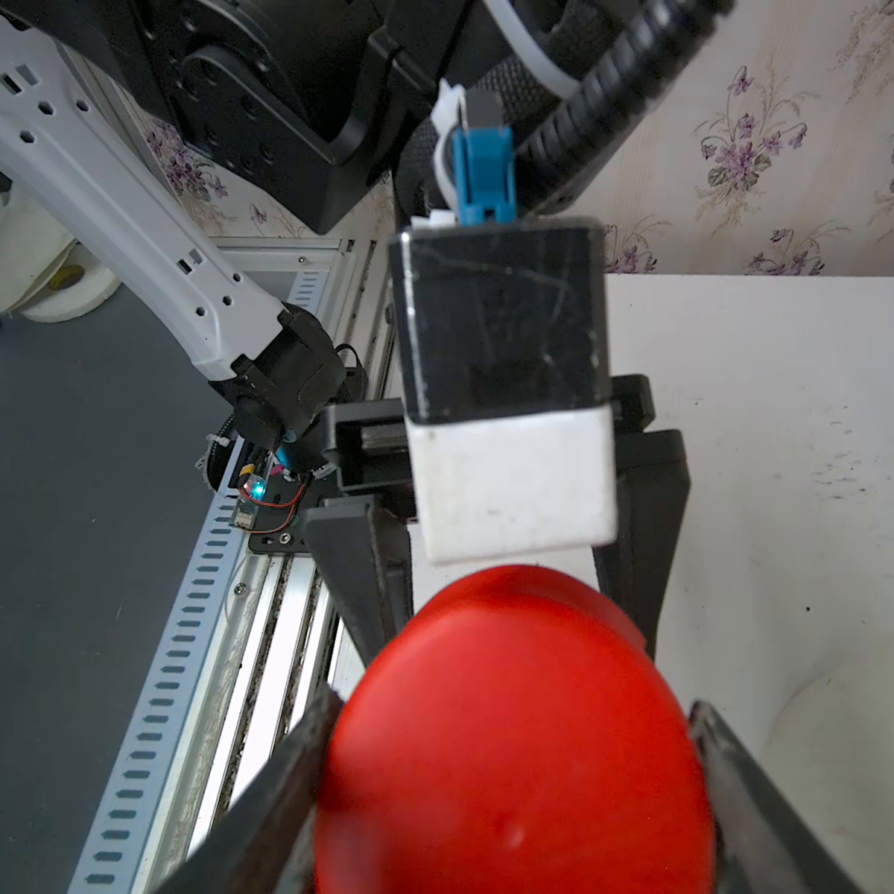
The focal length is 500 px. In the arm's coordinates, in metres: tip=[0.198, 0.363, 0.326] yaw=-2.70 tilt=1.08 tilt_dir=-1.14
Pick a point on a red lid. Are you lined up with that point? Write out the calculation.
Red lid: at (512, 761)
Going straight down, the gripper lands at: (518, 730)
Offset right in the image ≈ -0.002 m
Offset up in the image ≈ -0.006 m
Image right, in the arm's axes = (cos(yaw), sin(yaw)) = (cos(-2.70), sin(-2.70)) = (-0.904, -0.427)
Image up, in the arm's axes = (-sin(yaw), cos(yaw)) = (0.427, -0.904)
Move = offset right × image right + offset up × image up = -0.002 × (-0.904, -0.427) + (-0.006) × (0.427, -0.904) = (-0.001, 0.006) m
Target = tip + move = (0.198, 0.363) + (-0.001, 0.006) = (0.197, 0.369) m
Length of the move = √((-0.001)² + 0.006²) = 0.006 m
Lined up (within 0.02 m)? 0.006 < 0.02, so yes
